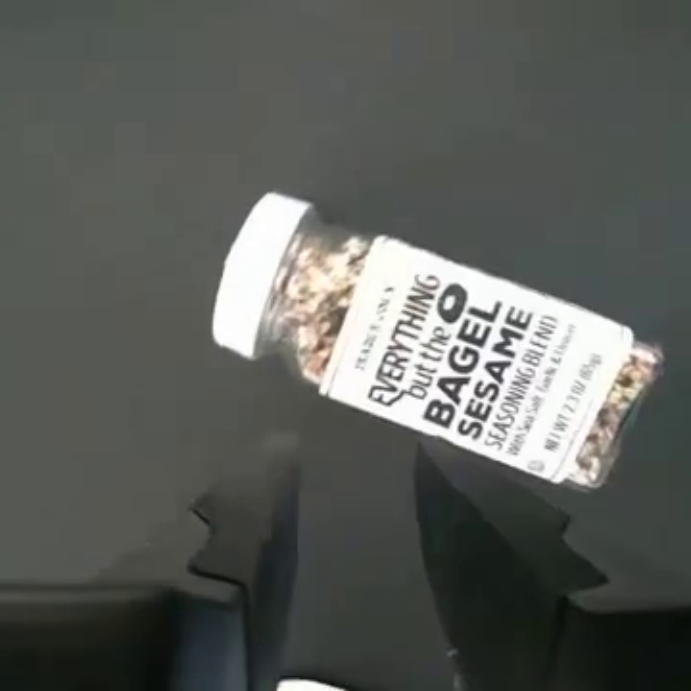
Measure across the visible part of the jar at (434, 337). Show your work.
Real span: about 4.1 cm
Endpoints: (401, 423), (462, 265)
Span in pixels = sqrt((462 - 401)^2 + (423 - 265)^2) = 169 px
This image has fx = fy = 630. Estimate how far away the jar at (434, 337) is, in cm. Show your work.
Distance = focal length * real span / span in pixels = 630 * 4.1 / 169 = 15.3 cm
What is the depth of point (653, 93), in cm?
17.2
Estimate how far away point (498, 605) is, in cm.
7.3
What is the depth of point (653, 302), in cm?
18.2
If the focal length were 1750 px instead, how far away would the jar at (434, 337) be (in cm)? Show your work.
Distance = focal length * real span / span in pixels = 1750 * 4.1 / 169 = 42.5 cm
